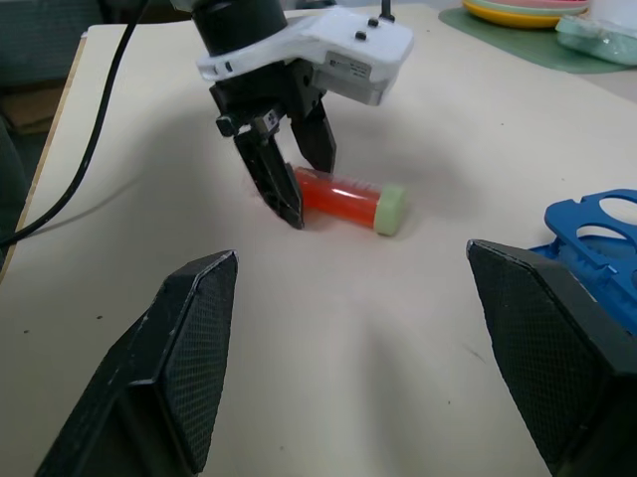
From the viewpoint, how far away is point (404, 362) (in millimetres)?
191

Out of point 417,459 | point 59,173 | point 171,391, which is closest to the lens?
point 171,391

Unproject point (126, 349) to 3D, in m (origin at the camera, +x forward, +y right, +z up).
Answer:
(0.061, -0.029, -0.018)

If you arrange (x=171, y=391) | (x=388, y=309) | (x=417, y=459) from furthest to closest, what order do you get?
1. (x=388, y=309)
2. (x=417, y=459)
3. (x=171, y=391)

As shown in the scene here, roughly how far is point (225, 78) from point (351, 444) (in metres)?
0.187

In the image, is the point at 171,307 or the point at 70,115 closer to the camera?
the point at 171,307

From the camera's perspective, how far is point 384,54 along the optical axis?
0.620ft

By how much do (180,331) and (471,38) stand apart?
2.125 feet

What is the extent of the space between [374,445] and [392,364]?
0.130ft

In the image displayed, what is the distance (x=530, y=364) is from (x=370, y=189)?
0.632 feet

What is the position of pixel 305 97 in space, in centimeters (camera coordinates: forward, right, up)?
(22.1, -0.4, 7.7)

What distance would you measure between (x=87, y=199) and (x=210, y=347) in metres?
0.260

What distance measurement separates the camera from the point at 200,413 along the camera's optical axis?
0.226 ft

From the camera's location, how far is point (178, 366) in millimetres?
62

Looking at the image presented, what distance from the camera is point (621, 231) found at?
0.679 feet

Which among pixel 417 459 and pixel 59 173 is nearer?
pixel 417 459

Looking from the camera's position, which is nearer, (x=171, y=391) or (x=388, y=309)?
(x=171, y=391)

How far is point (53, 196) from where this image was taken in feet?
0.951

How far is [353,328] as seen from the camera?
0.205m

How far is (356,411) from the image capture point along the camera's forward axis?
0.173m

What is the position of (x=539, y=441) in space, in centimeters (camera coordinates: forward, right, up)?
(6.9, 4.1, -3.7)

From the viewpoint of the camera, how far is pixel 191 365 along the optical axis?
0.217 ft
